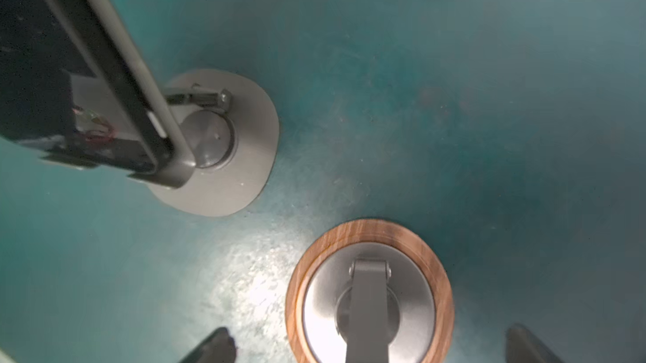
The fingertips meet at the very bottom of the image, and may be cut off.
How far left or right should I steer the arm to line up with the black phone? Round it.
To line the gripper up with the black phone, it needs to move 4 in to the left.
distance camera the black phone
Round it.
Judging by eye, the black phone is 3 in from the camera.
